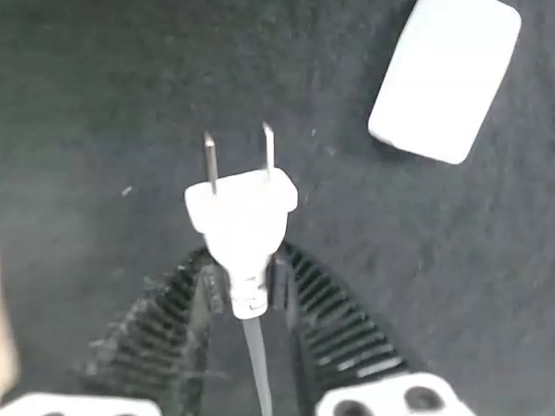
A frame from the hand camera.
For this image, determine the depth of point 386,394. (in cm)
Roughly 7.7 cm from the viewpoint.
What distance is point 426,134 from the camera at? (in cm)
Roughly 14.3 cm.
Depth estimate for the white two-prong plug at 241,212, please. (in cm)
Around 11.2 cm.
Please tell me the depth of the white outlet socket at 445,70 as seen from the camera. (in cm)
I'd say 13.5 cm.
